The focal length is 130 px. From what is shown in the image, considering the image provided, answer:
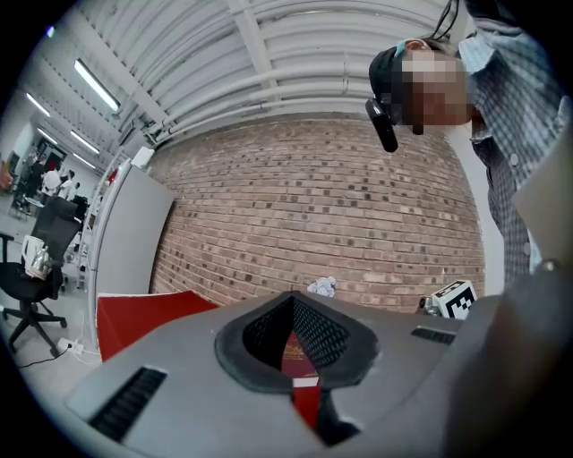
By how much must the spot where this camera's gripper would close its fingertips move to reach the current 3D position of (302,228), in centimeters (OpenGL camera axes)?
(7.1, 4.0, -66.3)

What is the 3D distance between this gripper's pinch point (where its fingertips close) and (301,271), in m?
0.625

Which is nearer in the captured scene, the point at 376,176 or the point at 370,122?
the point at 376,176

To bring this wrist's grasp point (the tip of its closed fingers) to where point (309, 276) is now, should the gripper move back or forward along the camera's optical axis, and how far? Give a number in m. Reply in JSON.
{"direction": "forward", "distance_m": 0.574}

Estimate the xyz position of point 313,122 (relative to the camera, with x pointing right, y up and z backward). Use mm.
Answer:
(231, 945, -1048)

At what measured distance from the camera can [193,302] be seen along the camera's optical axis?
0.645m

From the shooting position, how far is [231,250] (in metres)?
0.824

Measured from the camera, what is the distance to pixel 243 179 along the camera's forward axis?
0.989 meters

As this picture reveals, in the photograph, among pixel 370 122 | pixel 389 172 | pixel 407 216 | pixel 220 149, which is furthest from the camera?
pixel 220 149

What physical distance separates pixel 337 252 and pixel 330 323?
0.681 meters

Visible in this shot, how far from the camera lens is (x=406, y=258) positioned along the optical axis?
0.596m

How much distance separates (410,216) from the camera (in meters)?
0.652

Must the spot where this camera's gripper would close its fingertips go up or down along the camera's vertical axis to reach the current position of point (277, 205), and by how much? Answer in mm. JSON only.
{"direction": "up", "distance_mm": 188}

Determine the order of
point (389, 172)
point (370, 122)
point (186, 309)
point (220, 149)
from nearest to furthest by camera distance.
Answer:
1. point (186, 309)
2. point (389, 172)
3. point (370, 122)
4. point (220, 149)

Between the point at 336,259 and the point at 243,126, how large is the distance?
159.7cm

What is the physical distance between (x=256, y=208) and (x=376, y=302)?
2.930 ft

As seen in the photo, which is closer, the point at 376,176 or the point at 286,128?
the point at 376,176

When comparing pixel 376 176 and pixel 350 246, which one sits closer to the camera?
pixel 350 246

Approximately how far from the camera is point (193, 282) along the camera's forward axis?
0.812 metres

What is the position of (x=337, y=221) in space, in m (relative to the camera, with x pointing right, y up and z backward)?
(0.281, 0.027, -0.742)

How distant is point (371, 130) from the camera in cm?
90.3

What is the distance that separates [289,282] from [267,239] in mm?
280

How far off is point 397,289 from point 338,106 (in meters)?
1.581

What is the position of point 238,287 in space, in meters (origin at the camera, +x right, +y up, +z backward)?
(-0.299, -0.369, -0.741)

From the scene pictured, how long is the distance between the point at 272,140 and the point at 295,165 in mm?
392

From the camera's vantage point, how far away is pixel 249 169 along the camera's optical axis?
1.009 m

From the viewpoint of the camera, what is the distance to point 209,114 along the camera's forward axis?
116.9 centimetres
